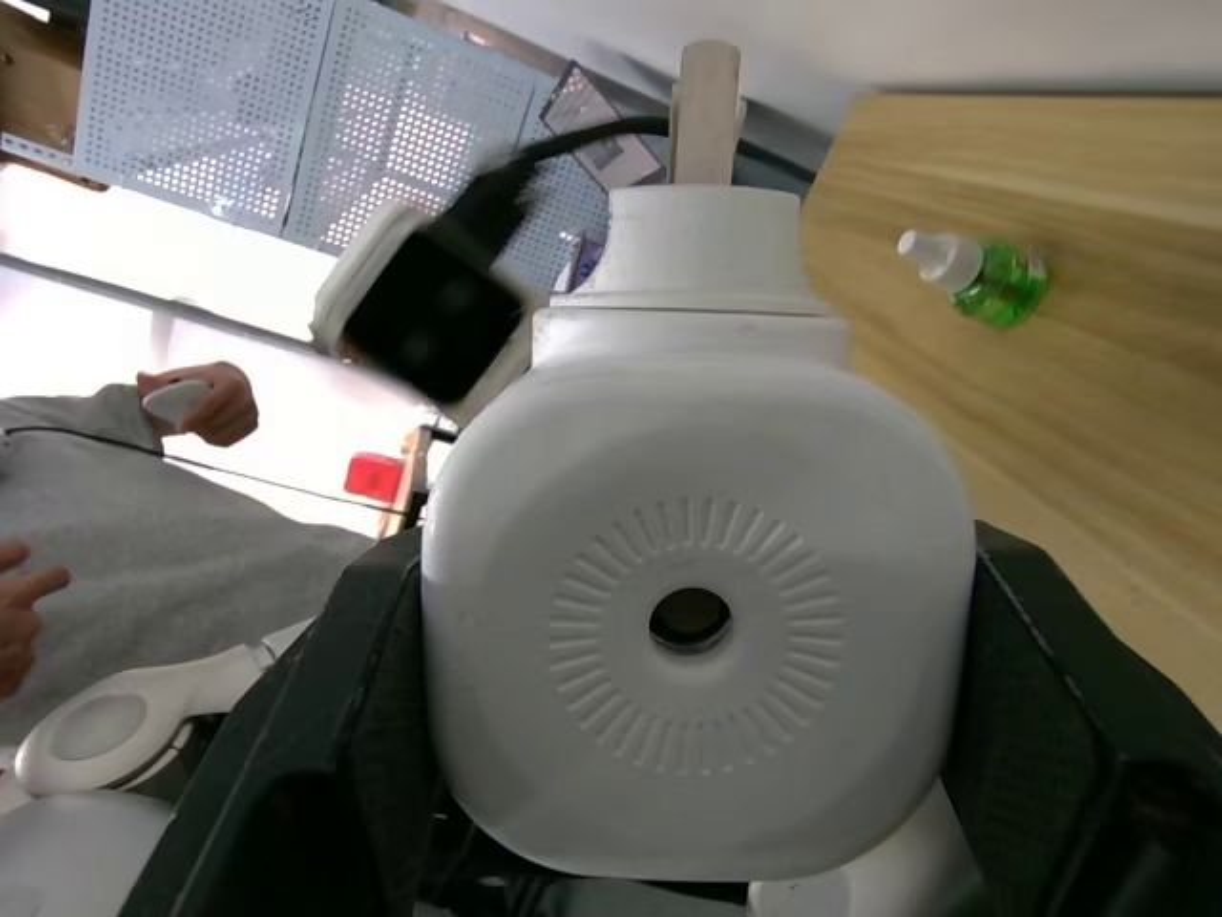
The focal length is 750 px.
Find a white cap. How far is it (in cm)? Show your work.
Location: (948, 258)
Edge pixels: (901, 236), (976, 274)
Size in pixels = sqrt((976 - 901)^2 + (274 - 236)^2) = 84 px
Actual size: about 4.5 cm
Distance = focal length * actual size / size in pixels = 750 * 4.5 / 84 = 40.2 cm
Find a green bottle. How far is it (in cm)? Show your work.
Location: (995, 281)
Edge pixels: (897, 246), (1038, 299)
Size in pixels = sqrt((1038 - 897)^2 + (299 - 246)^2) = 151 px
Actual size: about 8.3 cm
Distance = focal length * actual size / size in pixels = 750 * 8.3 / 151 = 41.2 cm
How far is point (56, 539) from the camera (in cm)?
71.1
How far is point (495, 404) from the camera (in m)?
0.075
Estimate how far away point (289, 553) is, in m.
0.824
